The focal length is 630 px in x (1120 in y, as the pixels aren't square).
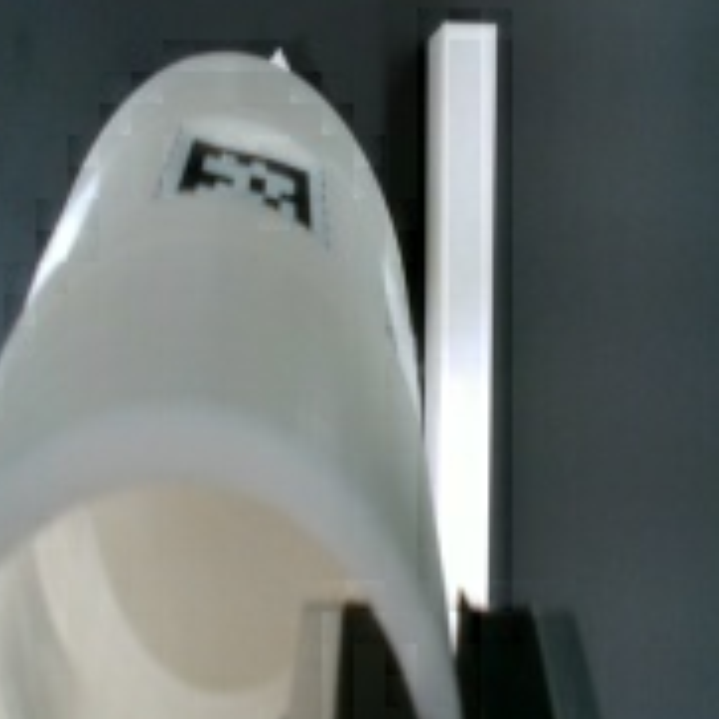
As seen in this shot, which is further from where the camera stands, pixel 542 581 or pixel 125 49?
pixel 542 581

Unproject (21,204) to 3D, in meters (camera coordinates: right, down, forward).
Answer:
(-0.128, -0.033, 0.246)

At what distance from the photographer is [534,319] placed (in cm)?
26.8

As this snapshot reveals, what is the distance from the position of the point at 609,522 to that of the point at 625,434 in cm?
2.3

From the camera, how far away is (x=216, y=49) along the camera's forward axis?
0.247m

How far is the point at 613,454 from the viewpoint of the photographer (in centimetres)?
27.7

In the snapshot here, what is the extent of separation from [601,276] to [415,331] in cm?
8.4

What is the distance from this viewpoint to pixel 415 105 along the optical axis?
0.256m

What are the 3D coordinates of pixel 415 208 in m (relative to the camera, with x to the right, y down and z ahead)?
(0.023, -0.035, 0.259)

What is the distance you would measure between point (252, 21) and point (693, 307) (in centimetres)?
20.3

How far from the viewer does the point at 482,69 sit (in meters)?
0.226

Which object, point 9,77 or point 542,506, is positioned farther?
point 542,506

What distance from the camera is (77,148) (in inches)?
9.68

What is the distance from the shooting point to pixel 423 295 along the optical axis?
0.862 ft

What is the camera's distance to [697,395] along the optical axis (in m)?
0.278

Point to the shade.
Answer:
[220,399]

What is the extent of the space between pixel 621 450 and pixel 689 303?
4.8cm
